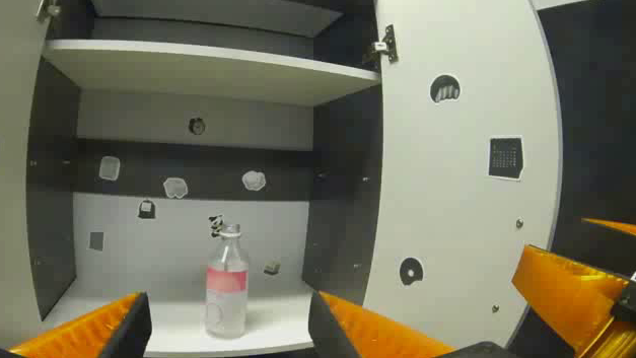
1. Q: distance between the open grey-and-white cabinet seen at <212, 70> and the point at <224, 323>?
Roughly 40.7 cm in a straight line.
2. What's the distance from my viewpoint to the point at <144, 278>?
Estimated at 54.2 cm.
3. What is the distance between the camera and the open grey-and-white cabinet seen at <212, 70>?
The camera is 42.5 cm from the open grey-and-white cabinet seen at <212, 70>.
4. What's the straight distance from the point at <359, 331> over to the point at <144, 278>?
I get 56.8 cm.
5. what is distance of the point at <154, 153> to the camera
Close to 54.2 cm.
